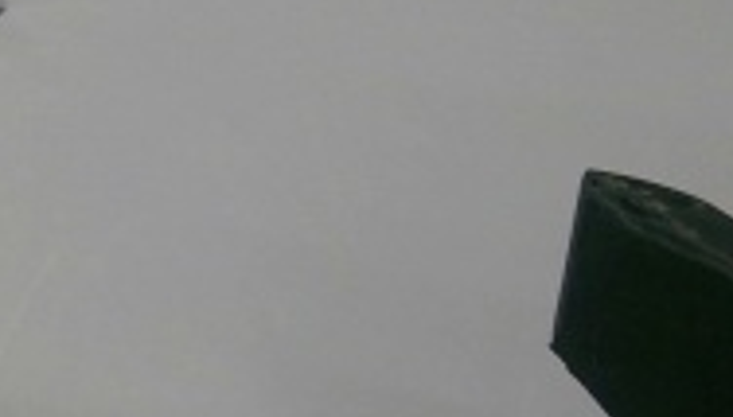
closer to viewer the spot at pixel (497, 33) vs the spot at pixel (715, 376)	the spot at pixel (715, 376)
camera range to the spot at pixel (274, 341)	0.21 metres
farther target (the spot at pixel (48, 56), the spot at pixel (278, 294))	the spot at pixel (48, 56)
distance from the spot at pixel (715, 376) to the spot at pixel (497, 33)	0.25 metres
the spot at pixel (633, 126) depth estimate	0.28 metres
